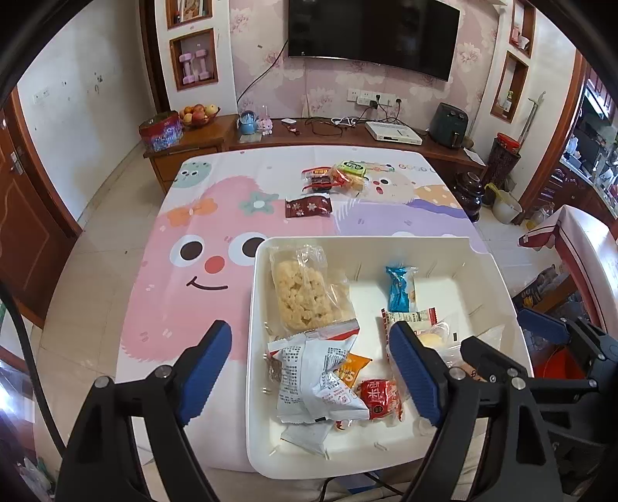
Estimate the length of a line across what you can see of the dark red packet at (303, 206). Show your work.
Physical size ~ 8.4 cm
Edge pixels: (285, 207), (331, 205)
Size in the image = sqrt((331 - 285)**2 + (207 - 205)**2) = 46 px
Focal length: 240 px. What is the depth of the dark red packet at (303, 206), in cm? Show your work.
Distance from the camera = focal length * physical size / size in the image = 240 * 8.4 / 46 = 43.8 cm
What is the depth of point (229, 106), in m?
1.209
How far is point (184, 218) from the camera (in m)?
0.414
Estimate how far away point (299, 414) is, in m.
0.203
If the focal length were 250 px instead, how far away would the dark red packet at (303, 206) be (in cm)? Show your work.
Distance from the camera = focal length * physical size / size in the image = 250 * 8.4 / 46 = 45.7 cm
